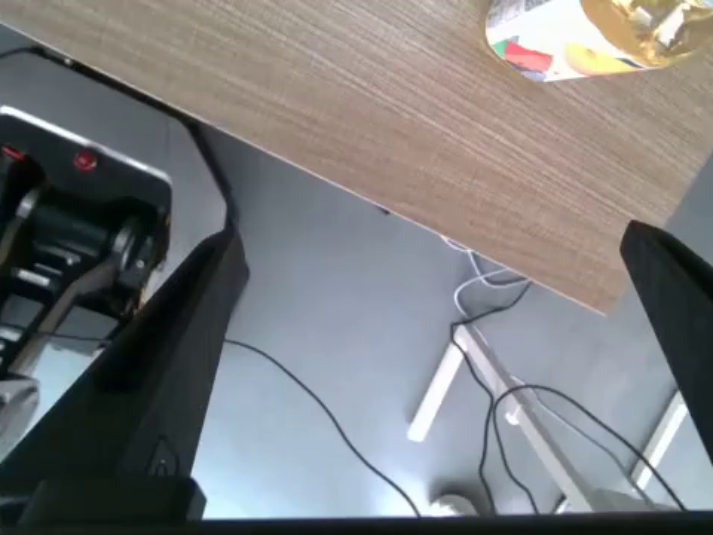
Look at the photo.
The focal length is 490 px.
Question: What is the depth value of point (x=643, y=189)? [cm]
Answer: 34.8 centimeters

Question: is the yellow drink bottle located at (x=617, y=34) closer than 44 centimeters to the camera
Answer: Yep

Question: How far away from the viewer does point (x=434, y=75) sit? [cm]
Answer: 31.0 centimeters

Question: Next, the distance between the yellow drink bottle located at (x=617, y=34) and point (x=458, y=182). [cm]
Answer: 15.3 centimeters

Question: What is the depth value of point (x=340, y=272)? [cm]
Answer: 114.4 centimeters

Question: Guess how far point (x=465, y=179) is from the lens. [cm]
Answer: 33.2 centimeters

